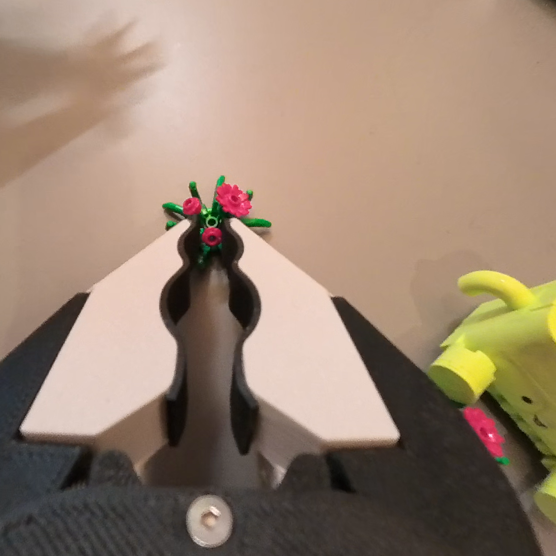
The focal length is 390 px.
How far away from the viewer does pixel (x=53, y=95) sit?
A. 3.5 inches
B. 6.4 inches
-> B. 6.4 inches
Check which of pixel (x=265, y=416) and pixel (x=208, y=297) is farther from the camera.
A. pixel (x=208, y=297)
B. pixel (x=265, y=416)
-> A. pixel (x=208, y=297)
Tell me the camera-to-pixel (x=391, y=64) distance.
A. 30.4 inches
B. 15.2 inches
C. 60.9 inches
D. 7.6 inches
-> D. 7.6 inches
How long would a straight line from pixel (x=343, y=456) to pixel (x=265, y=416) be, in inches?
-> 0.6 inches
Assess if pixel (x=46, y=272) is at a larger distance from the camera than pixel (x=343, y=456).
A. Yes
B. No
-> A. Yes
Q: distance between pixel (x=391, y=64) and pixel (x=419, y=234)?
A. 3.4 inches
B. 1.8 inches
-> A. 3.4 inches
